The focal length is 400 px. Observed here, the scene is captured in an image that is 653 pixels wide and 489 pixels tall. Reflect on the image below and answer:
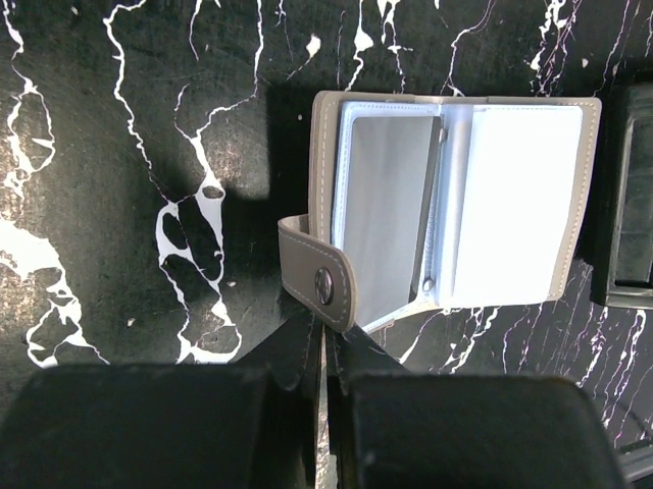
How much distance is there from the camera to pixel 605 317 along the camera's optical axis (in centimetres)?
29.2

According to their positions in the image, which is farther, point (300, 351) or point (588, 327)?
point (588, 327)

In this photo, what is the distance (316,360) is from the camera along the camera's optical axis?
8.5 cm

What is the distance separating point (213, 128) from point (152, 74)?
2.5cm

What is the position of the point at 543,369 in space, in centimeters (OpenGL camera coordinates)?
(15.1, -8.5, -27.6)

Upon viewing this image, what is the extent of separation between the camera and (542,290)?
204mm

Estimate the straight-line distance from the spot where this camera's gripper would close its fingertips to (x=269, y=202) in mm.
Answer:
44

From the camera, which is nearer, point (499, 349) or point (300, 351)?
point (300, 351)

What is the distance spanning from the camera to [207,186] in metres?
0.14

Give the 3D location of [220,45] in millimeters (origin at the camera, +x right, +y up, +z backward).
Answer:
(-36, 69, -133)

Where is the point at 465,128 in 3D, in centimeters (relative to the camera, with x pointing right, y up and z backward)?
(5.7, 4.9, -16.3)

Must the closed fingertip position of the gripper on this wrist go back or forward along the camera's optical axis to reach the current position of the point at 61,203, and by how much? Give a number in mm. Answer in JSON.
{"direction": "back", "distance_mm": 22}

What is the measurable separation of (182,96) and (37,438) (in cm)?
12.5

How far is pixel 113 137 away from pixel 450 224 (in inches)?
5.36

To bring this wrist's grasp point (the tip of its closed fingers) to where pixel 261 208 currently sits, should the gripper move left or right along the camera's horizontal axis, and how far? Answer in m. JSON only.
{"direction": "left", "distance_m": 0.024}

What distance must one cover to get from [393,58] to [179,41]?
83mm

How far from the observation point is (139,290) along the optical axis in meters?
0.14

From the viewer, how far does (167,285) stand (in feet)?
0.49

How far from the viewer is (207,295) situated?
157 mm

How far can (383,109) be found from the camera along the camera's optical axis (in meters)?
0.13

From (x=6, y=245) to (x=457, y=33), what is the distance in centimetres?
18.8

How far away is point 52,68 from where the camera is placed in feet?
0.38

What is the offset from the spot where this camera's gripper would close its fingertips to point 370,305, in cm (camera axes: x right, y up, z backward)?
(2.0, -0.4, -1.5)

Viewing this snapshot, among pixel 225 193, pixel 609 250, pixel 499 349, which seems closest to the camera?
pixel 225 193

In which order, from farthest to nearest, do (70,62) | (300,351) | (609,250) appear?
(609,250) > (70,62) > (300,351)

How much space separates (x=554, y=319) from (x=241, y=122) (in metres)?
0.24
